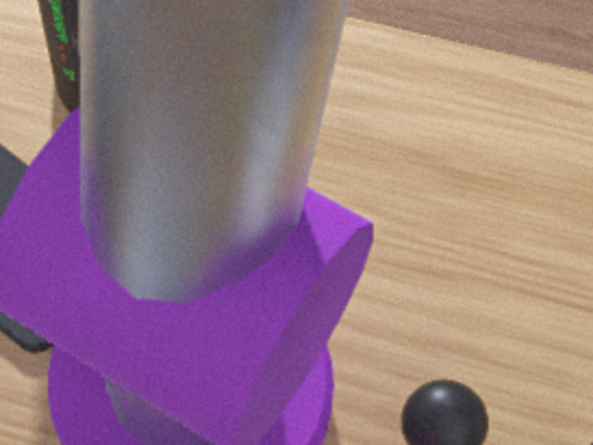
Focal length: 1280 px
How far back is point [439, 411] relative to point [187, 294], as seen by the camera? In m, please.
0.147 m
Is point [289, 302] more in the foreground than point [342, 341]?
yes
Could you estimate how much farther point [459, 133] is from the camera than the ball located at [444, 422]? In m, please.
0.119 m
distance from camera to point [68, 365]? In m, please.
0.585 m
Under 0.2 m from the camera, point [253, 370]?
no
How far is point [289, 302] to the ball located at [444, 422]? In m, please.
0.173 m
